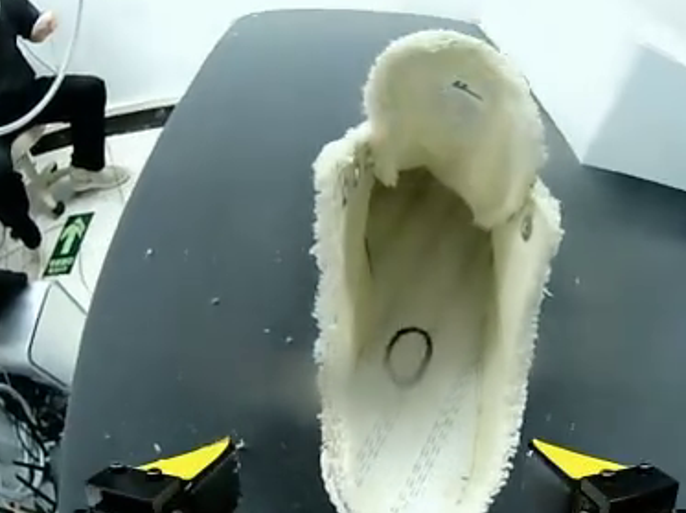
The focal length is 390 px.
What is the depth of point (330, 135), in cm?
28.5
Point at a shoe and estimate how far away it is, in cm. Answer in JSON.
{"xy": [429, 300], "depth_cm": 20.6}
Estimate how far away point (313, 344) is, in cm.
19.7
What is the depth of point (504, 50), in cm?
42.8
